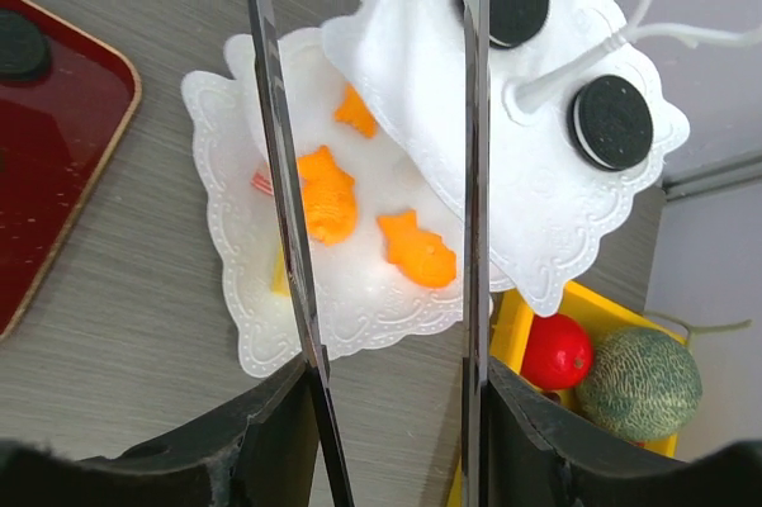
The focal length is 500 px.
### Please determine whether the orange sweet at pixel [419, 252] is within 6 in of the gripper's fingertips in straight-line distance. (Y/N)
N

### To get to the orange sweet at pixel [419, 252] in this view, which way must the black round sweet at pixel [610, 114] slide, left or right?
Left

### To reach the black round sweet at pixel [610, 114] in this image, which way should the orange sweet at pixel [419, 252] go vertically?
Up

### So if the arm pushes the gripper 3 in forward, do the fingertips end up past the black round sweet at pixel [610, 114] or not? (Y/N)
N

